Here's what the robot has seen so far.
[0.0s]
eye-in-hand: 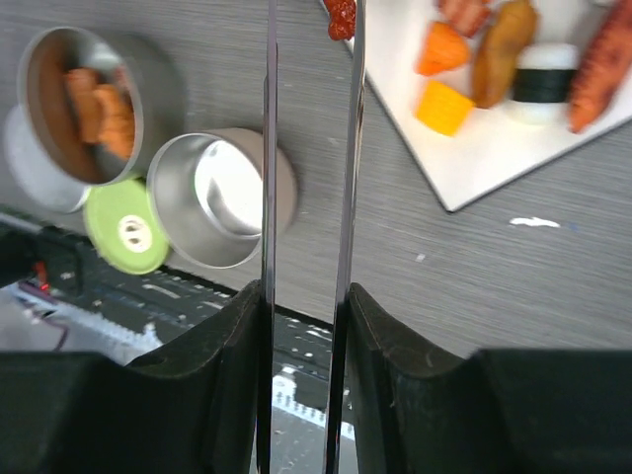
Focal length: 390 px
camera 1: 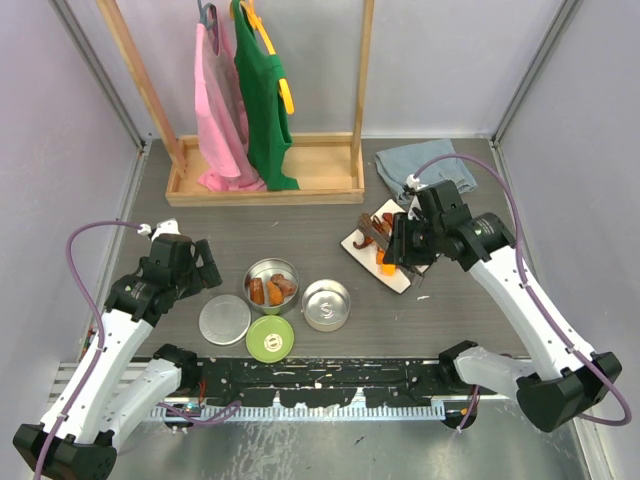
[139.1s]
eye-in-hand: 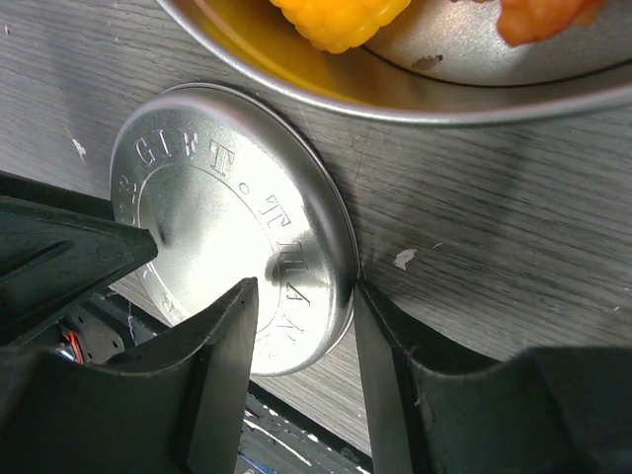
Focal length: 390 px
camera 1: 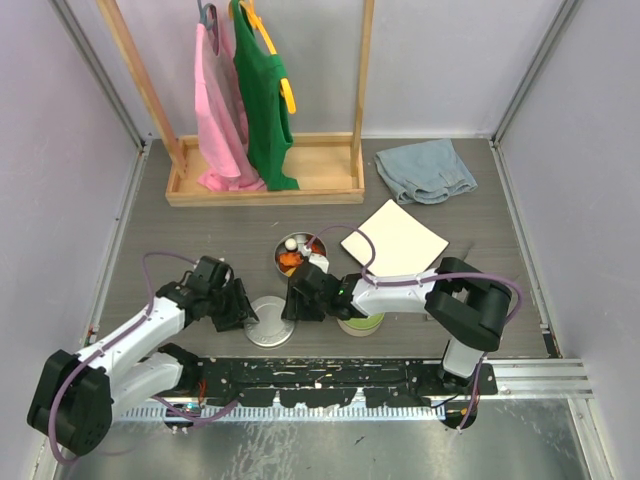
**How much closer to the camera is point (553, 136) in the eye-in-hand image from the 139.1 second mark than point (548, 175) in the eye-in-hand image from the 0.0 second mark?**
18.3 centimetres

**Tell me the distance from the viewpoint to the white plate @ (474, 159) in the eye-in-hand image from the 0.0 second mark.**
27.7 centimetres

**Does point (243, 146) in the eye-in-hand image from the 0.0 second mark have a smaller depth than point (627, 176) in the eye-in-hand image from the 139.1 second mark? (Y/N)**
N

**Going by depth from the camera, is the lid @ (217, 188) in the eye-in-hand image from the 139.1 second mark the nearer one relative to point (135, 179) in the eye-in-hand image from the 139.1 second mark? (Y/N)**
Y

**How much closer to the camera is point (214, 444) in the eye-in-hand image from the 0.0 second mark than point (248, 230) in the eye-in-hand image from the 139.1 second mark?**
7.8 centimetres

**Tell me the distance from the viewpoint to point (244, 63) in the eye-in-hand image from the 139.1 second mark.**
6.0 centimetres

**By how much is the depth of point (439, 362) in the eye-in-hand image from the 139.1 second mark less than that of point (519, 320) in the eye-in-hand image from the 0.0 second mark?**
25.3 centimetres

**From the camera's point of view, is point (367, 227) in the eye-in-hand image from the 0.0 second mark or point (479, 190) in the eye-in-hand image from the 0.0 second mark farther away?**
point (367, 227) in the eye-in-hand image from the 0.0 second mark

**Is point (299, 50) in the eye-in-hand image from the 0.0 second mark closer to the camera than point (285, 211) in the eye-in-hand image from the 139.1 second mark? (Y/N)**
N

